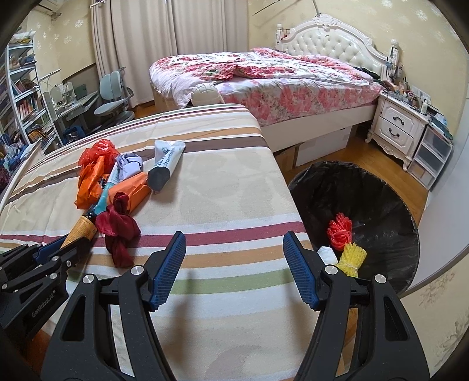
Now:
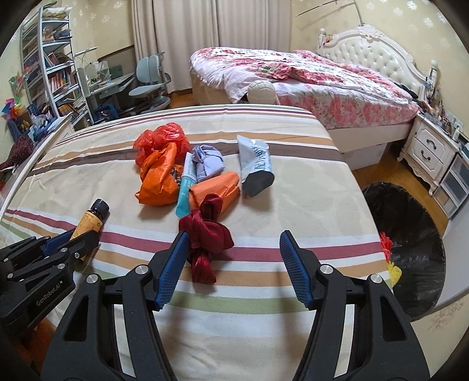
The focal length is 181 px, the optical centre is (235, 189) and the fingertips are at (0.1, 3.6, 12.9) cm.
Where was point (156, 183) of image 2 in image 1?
[85, 191]
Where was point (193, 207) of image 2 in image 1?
[108, 205]
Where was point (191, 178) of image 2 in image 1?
[112, 183]
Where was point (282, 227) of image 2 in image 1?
[181, 217]
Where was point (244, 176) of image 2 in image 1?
[148, 175]
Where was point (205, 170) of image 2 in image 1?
[123, 175]
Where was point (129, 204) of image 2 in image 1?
[75, 212]
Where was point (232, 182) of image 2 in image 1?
[141, 181]
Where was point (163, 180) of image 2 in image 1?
[90, 188]
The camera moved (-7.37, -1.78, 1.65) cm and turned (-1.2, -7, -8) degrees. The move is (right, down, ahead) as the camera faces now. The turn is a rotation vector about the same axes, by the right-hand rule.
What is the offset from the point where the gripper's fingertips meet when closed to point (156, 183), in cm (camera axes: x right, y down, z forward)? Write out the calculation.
Same point in image 1: (85, 191)
Lens distortion: too large to triangulate
Estimated depth ≈ 15.2 cm
Right of the camera ≈ -7.1 cm
Down from the camera ≈ -0.5 cm
From the fingertips = (right, down, depth) - fingertips = (-7.1, -0.5, 15.2) - (0.1, 3.6, 12.9) = (-7.2, -4.1, 2.3) cm
Between the fingers? no
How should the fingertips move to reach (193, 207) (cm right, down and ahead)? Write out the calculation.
Same point in image 1: (108, 205)
Lens distortion: too large to triangulate
Estimated depth ≈ 14.7 cm
Right of the camera = (x - centre x) × depth / focal length = (193 - 235) × 14.7 / 181 = -3.4 cm
Down from the camera = (y - centre y) × depth / focal length = (207 - 189) × 14.7 / 181 = 1.5 cm
From the fingertips = (right, down, depth) - fingertips = (-3.4, 1.5, 14.7) - (0.1, 3.6, 12.9) = (-3.5, -2.1, 1.8) cm
Between the fingers? no
